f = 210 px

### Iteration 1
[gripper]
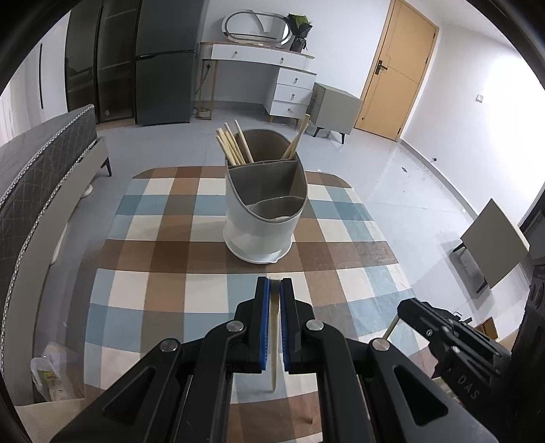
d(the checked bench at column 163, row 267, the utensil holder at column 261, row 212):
7.1 in.
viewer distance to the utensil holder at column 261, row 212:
10.7 in.
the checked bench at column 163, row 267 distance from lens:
11.7 in.

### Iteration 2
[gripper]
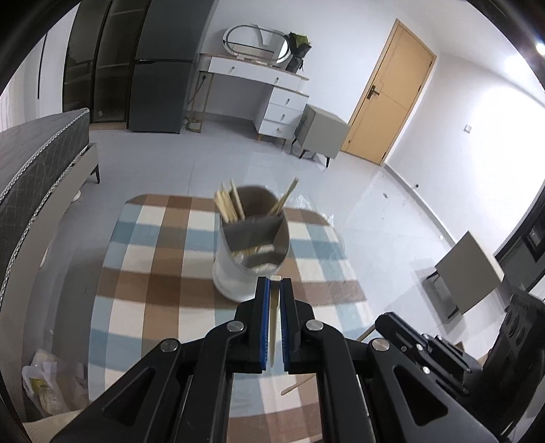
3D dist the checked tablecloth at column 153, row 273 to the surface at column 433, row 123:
131.6 in.
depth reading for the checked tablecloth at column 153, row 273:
13.6 in.
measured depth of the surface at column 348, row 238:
48.9 in.

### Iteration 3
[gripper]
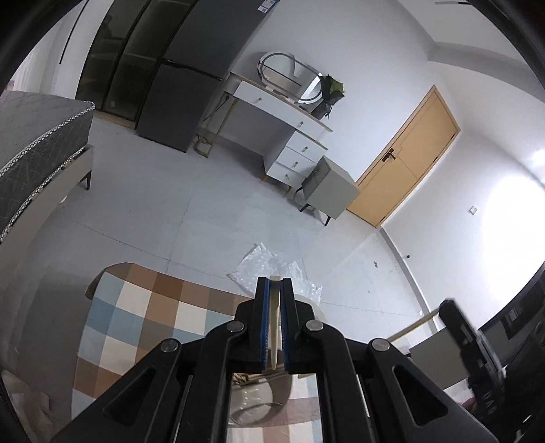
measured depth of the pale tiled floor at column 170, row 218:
39.6 in.
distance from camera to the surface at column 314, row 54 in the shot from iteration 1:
66.8 in.
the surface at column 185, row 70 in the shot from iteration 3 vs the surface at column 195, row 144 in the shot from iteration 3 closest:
The surface at column 185, row 70 in the shot from iteration 3.
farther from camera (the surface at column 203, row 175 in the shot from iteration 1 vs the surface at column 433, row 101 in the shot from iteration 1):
The surface at column 433, row 101 in the shot from iteration 1.
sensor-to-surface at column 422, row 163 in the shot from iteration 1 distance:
92.3 in.
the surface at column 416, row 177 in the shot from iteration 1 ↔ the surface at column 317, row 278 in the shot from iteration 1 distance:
83.0 in.
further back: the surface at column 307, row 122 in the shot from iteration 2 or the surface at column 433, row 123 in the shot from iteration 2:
The surface at column 433, row 123 in the shot from iteration 2.
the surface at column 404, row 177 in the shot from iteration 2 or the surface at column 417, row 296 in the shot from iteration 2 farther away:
The surface at column 404, row 177 in the shot from iteration 2.
